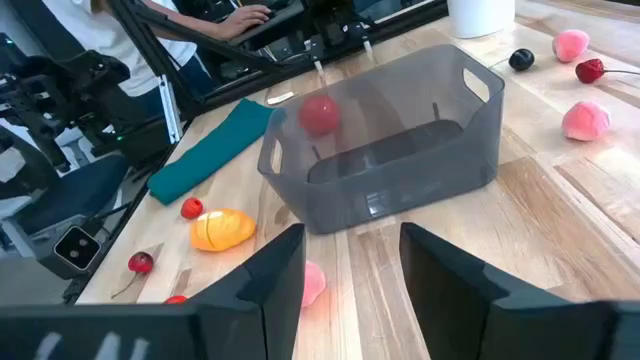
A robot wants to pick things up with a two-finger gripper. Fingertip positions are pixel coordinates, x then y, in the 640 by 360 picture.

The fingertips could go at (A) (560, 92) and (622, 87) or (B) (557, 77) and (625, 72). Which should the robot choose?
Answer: B

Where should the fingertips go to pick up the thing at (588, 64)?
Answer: [[560, 80], [620, 73]]

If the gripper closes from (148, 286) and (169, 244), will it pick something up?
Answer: No

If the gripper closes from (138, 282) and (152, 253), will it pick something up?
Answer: Yes

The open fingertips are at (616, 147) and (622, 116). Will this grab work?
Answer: No

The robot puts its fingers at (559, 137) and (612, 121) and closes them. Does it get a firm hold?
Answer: Yes

